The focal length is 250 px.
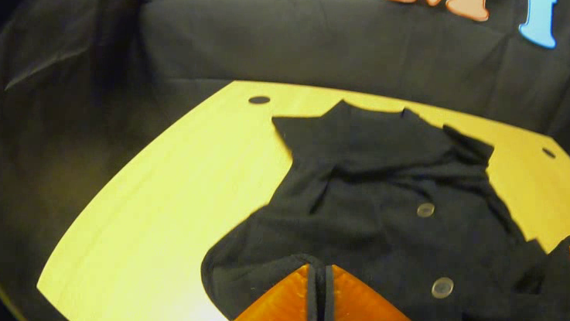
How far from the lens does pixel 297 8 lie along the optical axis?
55.0 centimetres

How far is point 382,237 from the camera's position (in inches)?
8.60

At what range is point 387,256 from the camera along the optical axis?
200 millimetres

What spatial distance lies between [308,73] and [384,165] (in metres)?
0.490

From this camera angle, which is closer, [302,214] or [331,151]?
[302,214]

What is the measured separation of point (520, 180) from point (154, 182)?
58.4cm

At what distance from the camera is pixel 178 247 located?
0.754 feet

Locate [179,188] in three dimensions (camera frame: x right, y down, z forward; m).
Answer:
(-0.144, 0.041, 0.307)

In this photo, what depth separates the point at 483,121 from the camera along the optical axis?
470mm

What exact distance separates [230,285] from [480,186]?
331 mm

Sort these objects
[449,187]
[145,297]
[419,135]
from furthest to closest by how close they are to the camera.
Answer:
[419,135], [449,187], [145,297]

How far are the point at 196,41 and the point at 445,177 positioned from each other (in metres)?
0.783

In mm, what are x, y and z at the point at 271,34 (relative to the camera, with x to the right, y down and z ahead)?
(-51, -404, 614)

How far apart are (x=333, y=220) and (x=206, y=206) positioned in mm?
150

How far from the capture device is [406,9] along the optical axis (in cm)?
47.5

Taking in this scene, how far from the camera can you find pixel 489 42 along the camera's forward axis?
443mm

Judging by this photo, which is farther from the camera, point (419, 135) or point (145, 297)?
point (419, 135)

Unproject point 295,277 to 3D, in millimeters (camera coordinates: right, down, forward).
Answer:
(4, 71, 118)

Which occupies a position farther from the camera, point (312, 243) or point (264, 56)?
point (264, 56)

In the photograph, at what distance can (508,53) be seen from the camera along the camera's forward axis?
43.7cm

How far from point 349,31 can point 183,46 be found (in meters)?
0.522

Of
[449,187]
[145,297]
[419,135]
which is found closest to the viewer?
[145,297]

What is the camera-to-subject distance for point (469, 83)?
553 mm
